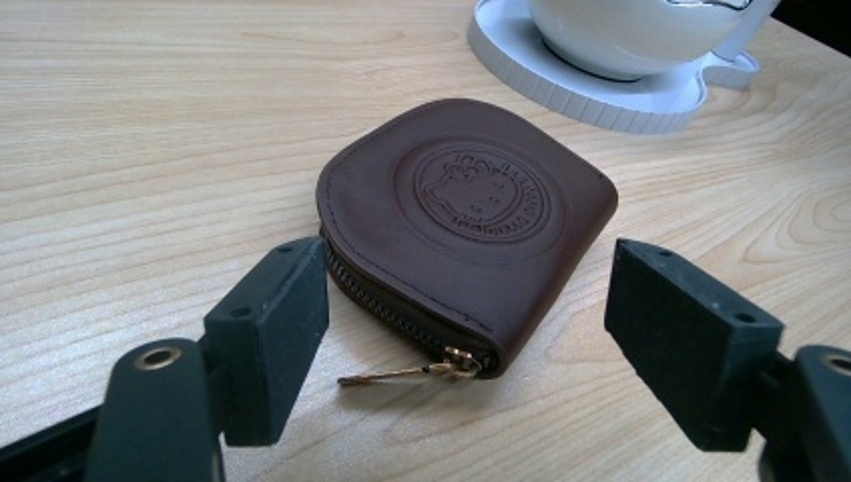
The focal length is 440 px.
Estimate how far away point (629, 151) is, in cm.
24.8
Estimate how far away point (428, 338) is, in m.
0.13
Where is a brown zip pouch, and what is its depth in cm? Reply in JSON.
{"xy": [468, 209], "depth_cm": 14.6}
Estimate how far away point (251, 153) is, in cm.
17.8
